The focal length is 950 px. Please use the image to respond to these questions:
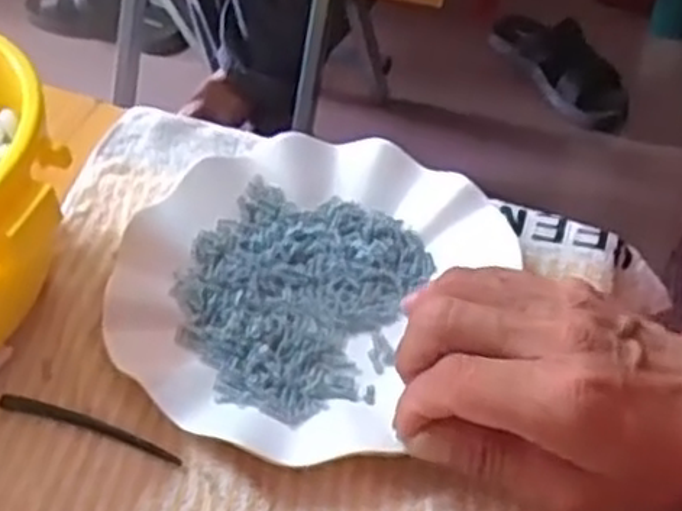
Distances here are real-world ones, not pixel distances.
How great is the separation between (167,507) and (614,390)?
18.0 cm

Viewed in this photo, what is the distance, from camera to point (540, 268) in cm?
46.7

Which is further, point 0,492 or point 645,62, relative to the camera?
point 645,62

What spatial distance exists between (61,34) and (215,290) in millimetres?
1143

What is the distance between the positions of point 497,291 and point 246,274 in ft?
0.435

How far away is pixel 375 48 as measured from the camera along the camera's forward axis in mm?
1249

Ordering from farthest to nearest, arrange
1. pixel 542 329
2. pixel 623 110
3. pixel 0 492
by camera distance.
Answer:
pixel 623 110, pixel 0 492, pixel 542 329

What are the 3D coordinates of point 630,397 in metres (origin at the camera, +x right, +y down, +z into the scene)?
(0.104, 0.051, 0.342)

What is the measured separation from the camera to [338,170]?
495 mm

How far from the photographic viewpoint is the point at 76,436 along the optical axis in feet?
1.303

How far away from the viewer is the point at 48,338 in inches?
16.83

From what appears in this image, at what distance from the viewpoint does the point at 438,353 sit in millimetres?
357

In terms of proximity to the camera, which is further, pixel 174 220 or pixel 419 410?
pixel 174 220

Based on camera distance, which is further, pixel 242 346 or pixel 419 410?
pixel 242 346

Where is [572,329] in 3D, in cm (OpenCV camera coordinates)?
(8.4, 2.7, 34.5)

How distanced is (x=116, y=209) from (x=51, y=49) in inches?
42.65

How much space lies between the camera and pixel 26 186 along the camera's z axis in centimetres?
36.4

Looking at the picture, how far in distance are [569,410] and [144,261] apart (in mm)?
208

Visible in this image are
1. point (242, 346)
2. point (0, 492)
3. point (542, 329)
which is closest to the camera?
point (542, 329)

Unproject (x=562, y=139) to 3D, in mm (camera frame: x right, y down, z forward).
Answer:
(279, -146, 1200)

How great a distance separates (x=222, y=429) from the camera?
0.378 m

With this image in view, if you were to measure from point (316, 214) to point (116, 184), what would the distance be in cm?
11.1

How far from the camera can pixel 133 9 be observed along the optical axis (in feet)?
3.211
